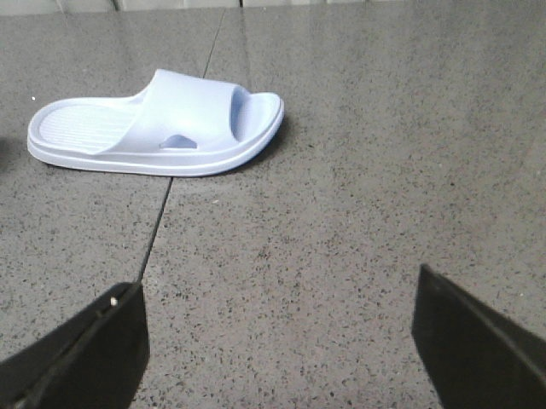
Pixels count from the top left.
<question>Give the horizontal offset in the image from the fingertips to the slipper. Measure in cm.</question>
<answer>Best guess: 7.6 cm left.</answer>
<question>How far forward must the end effector still travel before its fingertips come level with the slipper (cm)?</question>
<answer>25.7 cm more.</answer>
